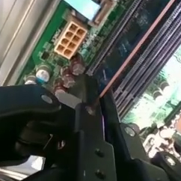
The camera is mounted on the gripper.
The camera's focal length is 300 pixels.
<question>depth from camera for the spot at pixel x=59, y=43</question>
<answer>6.1 in</answer>
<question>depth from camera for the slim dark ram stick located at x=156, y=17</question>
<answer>6.1 in</answer>
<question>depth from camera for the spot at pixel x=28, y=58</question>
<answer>6.6 in</answer>
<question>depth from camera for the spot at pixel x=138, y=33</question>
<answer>6.3 in</answer>
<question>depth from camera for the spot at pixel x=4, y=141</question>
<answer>3.9 in</answer>
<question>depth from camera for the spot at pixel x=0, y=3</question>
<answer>6.6 in</answer>
